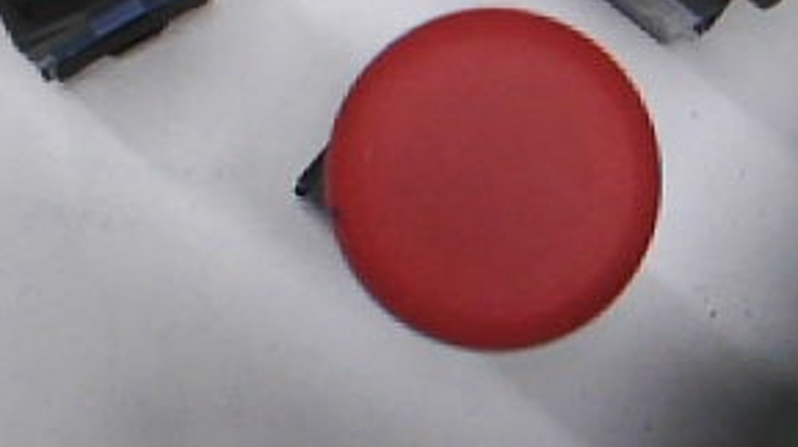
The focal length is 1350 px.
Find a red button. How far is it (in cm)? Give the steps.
Pixel: (492, 164)
Opposite edges: (492, 9), (492, 349)
Size in pixels = 349 - 9 = 340 px
True size ≈ 3.8 cm
Depth = focal length · true size / size in pixels = 1350 · 3.8 / 340 = 15.1 cm
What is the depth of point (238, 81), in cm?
22.5
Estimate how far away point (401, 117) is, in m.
0.151
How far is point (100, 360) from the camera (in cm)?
21.8
